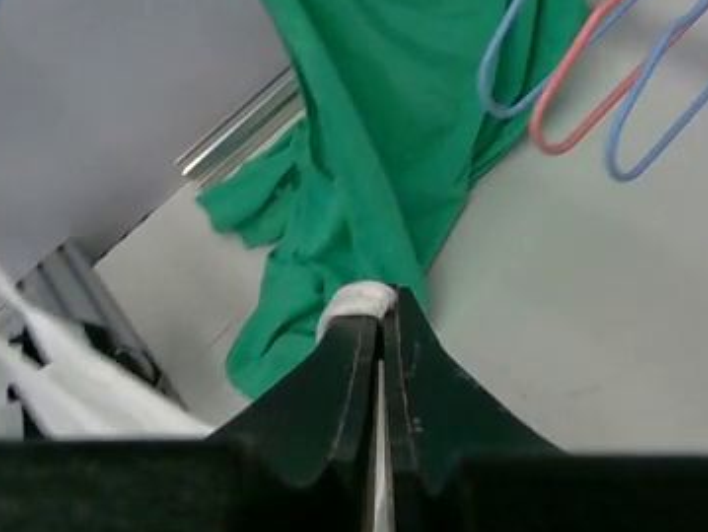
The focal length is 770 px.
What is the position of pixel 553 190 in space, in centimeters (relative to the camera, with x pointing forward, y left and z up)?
(64.4, -16.9, 6.5)

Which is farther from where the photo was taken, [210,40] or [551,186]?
[210,40]

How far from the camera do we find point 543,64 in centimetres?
63.8

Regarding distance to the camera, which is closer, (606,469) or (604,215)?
(606,469)

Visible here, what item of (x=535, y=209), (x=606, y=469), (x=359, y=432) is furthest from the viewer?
(x=535, y=209)

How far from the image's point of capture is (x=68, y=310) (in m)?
0.817

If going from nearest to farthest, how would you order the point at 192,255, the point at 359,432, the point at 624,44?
the point at 359,432, the point at 624,44, the point at 192,255

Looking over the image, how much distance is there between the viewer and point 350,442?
0.078 m

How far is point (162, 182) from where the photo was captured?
885 mm

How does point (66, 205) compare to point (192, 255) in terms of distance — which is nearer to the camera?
point (192, 255)

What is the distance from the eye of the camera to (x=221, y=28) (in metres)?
0.830

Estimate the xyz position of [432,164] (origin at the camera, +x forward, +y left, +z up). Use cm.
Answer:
(63.9, -6.6, 8.6)

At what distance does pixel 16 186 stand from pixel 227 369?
33.7 centimetres

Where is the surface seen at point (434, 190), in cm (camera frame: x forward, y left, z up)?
(64.4, -6.8, 6.4)

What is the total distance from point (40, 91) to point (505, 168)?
46.2cm

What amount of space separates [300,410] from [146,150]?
821 millimetres

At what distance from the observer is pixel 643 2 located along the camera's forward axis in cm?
72.0

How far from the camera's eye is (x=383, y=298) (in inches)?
5.37

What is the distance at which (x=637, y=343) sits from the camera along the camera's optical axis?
1.777 feet

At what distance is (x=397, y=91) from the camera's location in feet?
1.877

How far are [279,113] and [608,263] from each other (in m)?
0.406

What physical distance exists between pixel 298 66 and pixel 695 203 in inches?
12.61

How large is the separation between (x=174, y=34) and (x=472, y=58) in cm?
35.1
